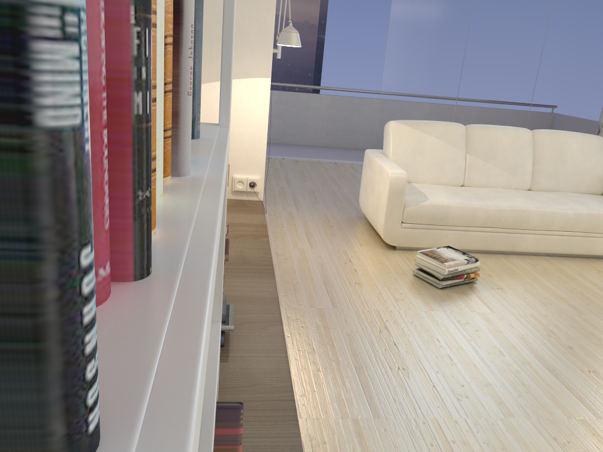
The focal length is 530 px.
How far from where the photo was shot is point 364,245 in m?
3.84

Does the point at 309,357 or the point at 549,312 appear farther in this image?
the point at 549,312

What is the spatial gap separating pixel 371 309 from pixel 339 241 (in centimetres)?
108

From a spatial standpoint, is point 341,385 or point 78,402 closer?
point 78,402

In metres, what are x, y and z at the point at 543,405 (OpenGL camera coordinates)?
(0.97, -0.72, -2.15)

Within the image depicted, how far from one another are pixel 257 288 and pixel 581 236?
8.67 ft

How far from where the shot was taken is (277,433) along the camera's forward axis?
1604 millimetres

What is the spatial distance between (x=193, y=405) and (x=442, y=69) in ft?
22.6

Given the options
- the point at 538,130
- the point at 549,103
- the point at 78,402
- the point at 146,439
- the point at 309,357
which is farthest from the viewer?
the point at 549,103

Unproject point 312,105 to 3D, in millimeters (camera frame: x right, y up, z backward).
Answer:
(159, 1734, -7612)

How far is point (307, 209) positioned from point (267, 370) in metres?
2.76

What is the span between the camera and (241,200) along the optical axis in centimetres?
410

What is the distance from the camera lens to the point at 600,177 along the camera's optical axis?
439cm

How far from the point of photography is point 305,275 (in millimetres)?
3215

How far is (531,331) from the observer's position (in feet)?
9.05

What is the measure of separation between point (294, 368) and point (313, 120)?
5.84 metres

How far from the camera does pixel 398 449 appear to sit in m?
1.82

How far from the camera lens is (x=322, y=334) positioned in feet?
8.31

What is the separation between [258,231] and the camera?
3415 mm

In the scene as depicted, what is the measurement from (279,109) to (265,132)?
12.2ft

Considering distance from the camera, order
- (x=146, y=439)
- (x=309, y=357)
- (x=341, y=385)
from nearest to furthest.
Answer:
(x=146, y=439) → (x=341, y=385) → (x=309, y=357)

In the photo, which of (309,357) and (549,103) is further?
(549,103)

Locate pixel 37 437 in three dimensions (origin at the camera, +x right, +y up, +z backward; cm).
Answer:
(-9, -7, -19)
